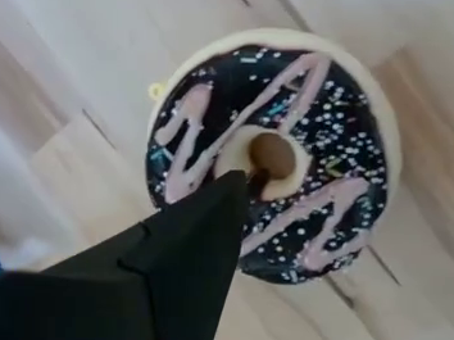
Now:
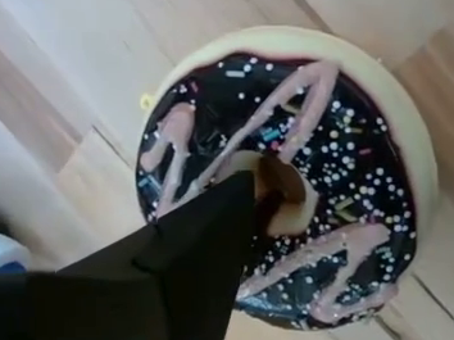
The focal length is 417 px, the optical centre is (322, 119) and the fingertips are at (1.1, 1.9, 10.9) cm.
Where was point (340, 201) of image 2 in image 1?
[330, 160]
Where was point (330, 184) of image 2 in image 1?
[322, 147]
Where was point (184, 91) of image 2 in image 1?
[202, 74]
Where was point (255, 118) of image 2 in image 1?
[263, 96]
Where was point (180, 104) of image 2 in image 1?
[198, 85]
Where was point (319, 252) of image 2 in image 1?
[311, 206]
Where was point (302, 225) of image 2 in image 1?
[294, 186]
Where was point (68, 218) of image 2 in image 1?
[35, 198]
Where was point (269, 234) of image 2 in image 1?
[264, 199]
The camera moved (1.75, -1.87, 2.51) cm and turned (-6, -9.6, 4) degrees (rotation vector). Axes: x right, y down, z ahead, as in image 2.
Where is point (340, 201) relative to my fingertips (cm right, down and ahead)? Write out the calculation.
In image 1: (330, 160)
Lens distortion: small
With the camera's turn undone = (330, 160) rotated by (6, 9.6, -4) degrees = (402, 113)
Shift in y = 113 - 201 = -88 px
Pixels from centre = 113 - 119 = -6 px
Depth = (focal length * move down - pixels from centre * move ahead) / shift = (417 * (-1.87) - (-6) * 2.51) / (-88) = (-779.79 - (-15.06)) / (-88) = -764.73 / (-88) = 8.7 cm
Right of the camera = (x - centre x) * depth / focal length = (340 - 322) * 8.7 / 417 = 0.4 cm
Down from the camera = (y - centre y) * depth / focal length = (201 - 119) * 8.7 / 417 = 1.7 cm
Offset = (right, down, depth) - fingertips = (0.4, 1.7, 8.7) - (1.1, 1.9, 10.9) = (-0.7, -0.2, -2.2) cm
Is that point where the fingertips would close? yes
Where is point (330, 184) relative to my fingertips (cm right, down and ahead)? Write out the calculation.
In image 1: (322, 147)
Lens distortion: small
With the camera's turn undone = (322, 147) rotated by (6, 9.6, -4) degrees = (393, 101)
Shift in y = 101 - 184 = -83 px
Pixels from centre = 101 - 119 = -18 px
Depth = (focal length * move down - pixels from centre * move ahead) / shift = (417 * (-1.87) - (-18) * 2.51) / (-83) = (-779.79 - (-45.18)) / (-83) = -734.61 / (-83) = 8.9 cm
Right of the camera = (x - centre x) * depth / focal length = (330 - 322) * 8.9 / 417 = 0.2 cm
Down from the camera = (y - centre y) * depth / focal length = (184 - 119) * 8.9 / 417 = 1.4 cm
Offset = (right, down, depth) - fingertips = (0.2, 1.4, 8.9) - (1.1, 1.9, 10.9) = (-0.9, -0.5, -2.0) cm
Is that point where the fingertips would close? maybe
